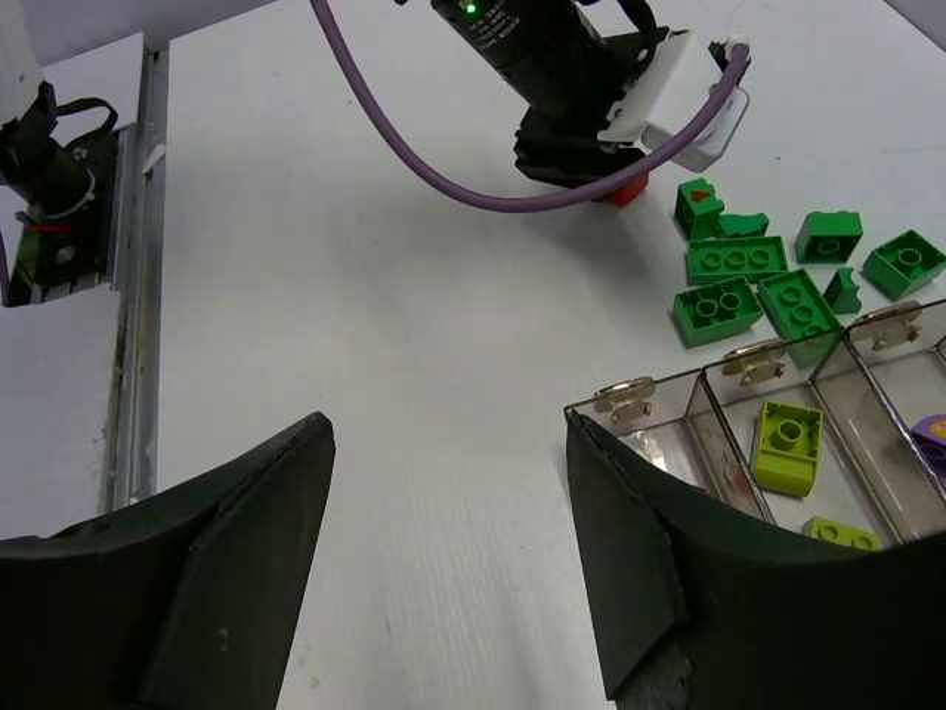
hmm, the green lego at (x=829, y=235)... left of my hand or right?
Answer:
right
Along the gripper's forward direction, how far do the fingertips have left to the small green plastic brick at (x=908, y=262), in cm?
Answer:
21.3 cm
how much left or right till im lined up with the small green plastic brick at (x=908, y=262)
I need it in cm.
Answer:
29.4 cm to the right
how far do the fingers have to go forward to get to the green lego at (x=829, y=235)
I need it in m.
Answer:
0.225 m
